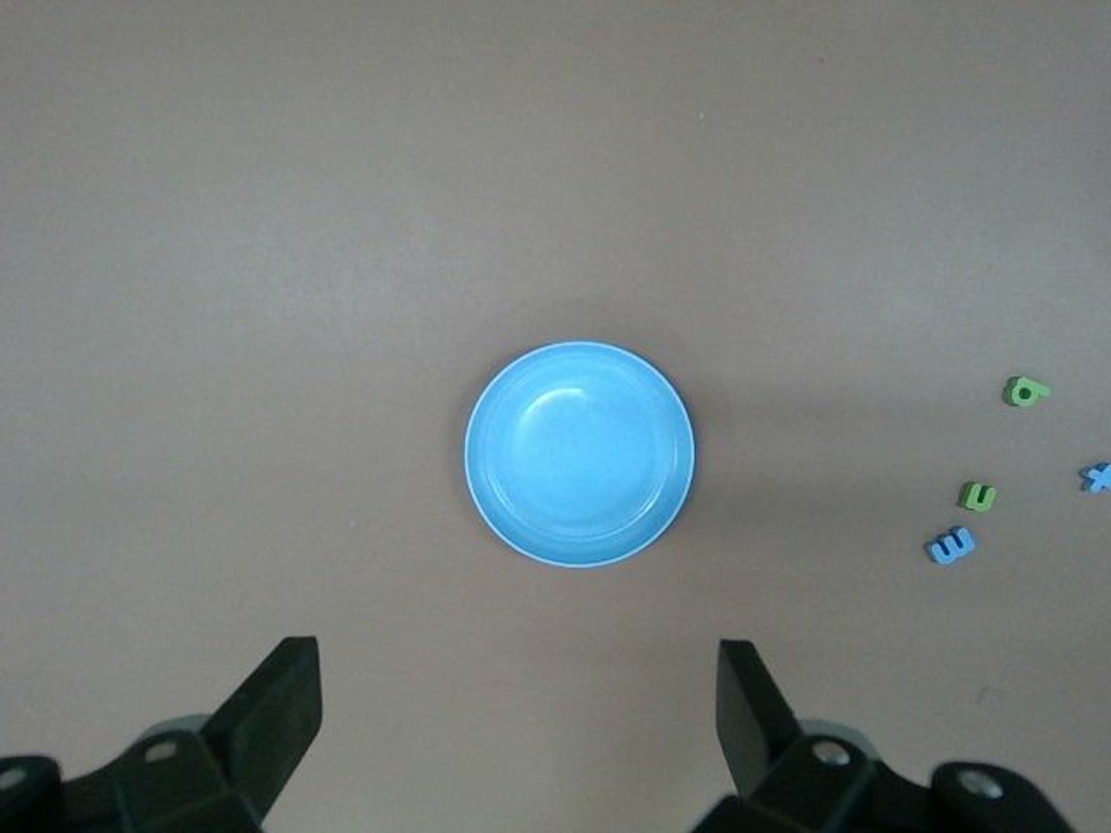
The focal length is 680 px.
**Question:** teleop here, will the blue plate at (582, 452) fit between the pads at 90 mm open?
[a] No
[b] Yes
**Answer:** a

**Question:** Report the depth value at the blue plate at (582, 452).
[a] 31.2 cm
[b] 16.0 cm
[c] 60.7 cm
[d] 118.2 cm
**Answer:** c

